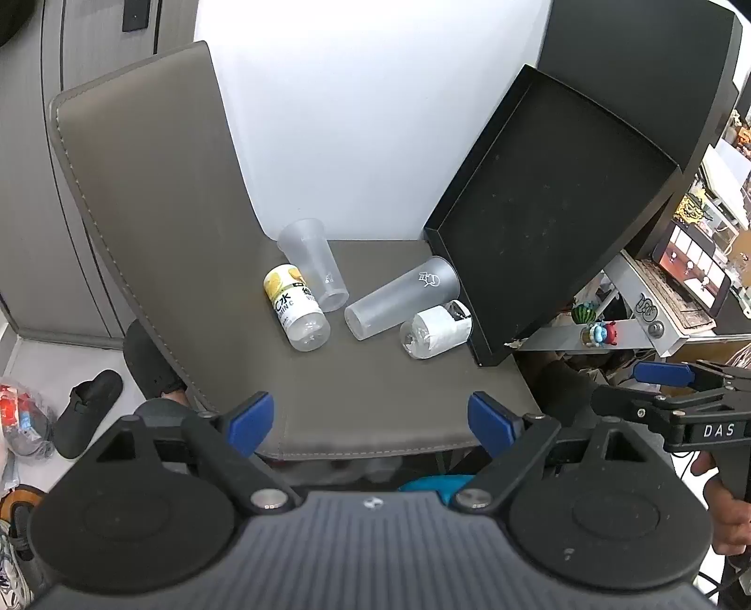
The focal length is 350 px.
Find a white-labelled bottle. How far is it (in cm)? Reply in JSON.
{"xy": [436, 328], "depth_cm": 49.8}
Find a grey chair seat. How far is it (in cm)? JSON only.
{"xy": [376, 398], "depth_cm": 47.0}
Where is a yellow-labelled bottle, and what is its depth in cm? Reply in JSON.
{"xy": [295, 307], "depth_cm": 48.0}
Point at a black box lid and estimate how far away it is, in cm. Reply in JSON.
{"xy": [548, 211], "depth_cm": 46.7}
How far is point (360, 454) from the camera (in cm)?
41.0
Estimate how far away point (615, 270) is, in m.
0.392
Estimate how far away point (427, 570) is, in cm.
4.2
